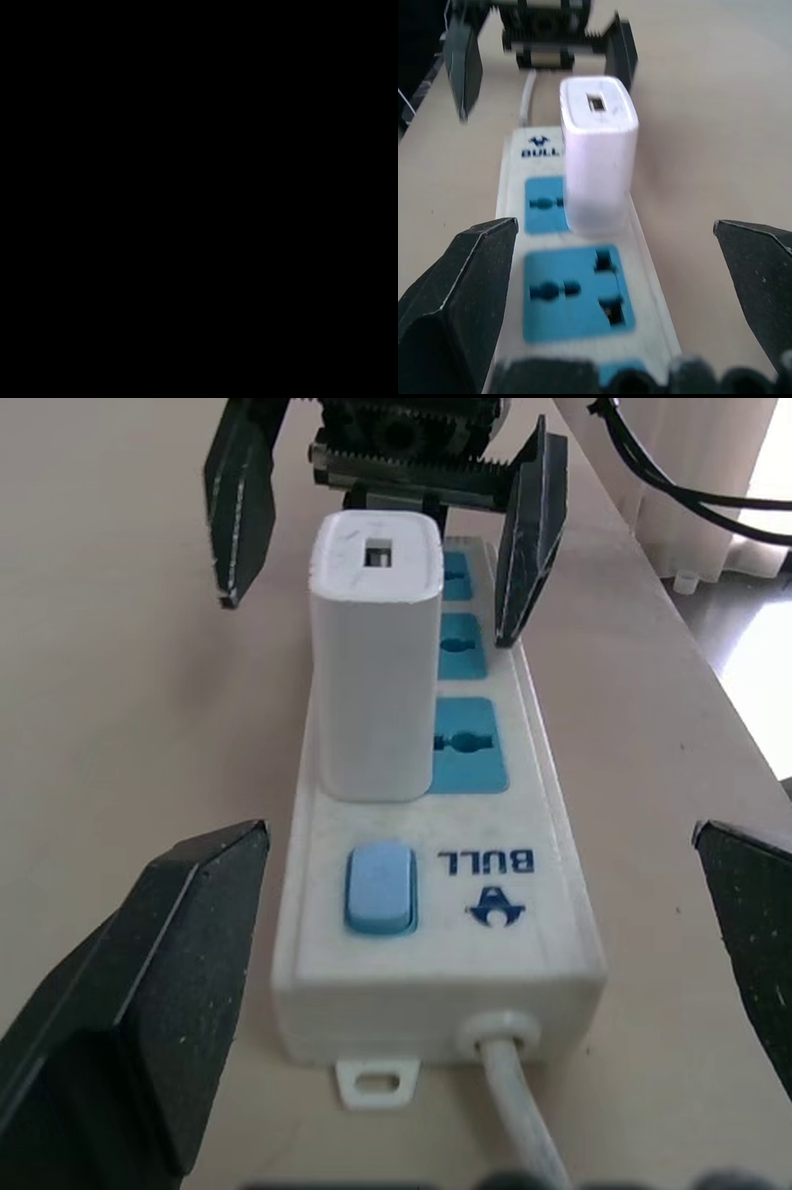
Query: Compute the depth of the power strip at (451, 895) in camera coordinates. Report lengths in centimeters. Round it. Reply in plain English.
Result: Its depth is about 12 cm.
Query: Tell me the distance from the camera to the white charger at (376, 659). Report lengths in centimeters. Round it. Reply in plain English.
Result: 11 cm, roughly.
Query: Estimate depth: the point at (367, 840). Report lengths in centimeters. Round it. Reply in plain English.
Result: 12 cm or so.
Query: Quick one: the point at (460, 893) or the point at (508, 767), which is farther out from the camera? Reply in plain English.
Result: My answer is the point at (508, 767).
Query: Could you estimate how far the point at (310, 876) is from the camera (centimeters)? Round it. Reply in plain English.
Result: Close to 12 cm.
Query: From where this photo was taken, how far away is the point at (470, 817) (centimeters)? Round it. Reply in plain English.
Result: Roughly 13 cm from the viewpoint.
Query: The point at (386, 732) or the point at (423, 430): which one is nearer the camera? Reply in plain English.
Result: The point at (386, 732) is closer to the camera.
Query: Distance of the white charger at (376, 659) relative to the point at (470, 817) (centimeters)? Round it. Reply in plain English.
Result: roughly 4 cm
